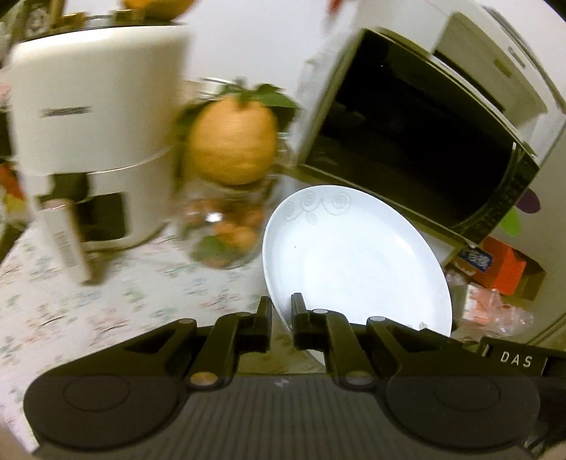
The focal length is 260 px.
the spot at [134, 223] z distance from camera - 0.305 meters
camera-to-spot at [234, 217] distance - 0.356 meters
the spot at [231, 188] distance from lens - 0.298 meters
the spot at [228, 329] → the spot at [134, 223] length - 0.282 meters
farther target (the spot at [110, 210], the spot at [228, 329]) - The spot at [110, 210]
